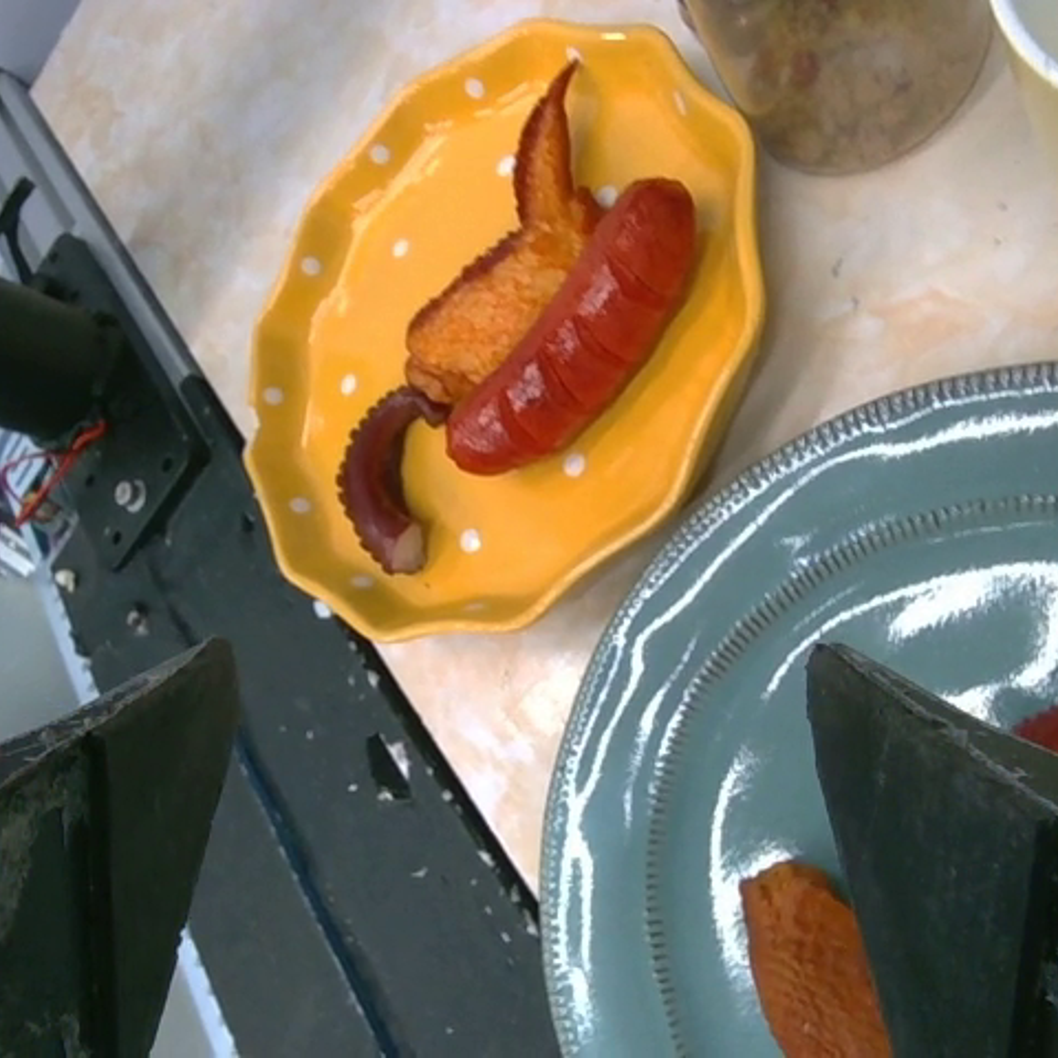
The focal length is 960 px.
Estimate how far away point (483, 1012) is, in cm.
26.0
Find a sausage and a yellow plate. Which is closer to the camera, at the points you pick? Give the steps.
Sausage: at (554, 384), depth ≈ 25.2 cm
Yellow plate: at (411, 208), depth ≈ 33.4 cm
Depths: 25.2 < 33.4
Answer: sausage
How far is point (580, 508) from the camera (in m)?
0.267
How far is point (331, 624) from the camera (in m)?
0.327
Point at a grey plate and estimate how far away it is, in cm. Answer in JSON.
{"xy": [1041, 519], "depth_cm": 19.6}
